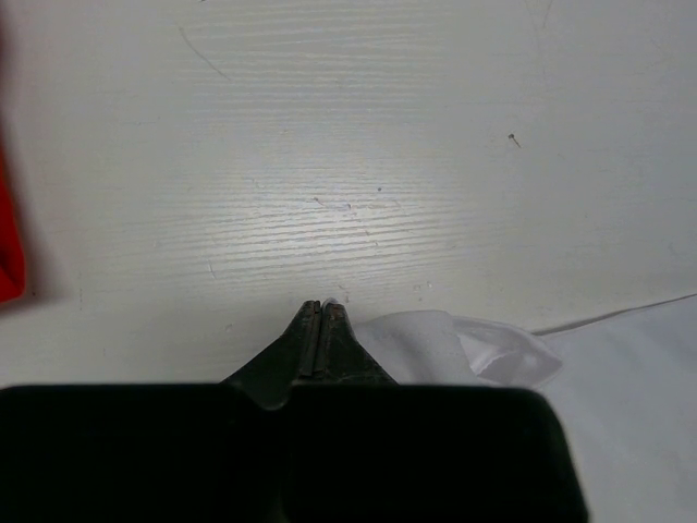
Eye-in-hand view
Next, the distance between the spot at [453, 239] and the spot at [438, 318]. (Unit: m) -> 0.048
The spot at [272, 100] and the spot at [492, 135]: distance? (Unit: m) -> 0.132
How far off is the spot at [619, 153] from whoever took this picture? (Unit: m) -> 0.265
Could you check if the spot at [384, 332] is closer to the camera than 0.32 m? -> Yes
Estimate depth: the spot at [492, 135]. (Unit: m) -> 0.257
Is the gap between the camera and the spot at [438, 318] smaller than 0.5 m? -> Yes
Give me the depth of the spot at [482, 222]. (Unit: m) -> 0.255
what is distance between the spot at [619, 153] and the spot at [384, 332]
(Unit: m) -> 0.186
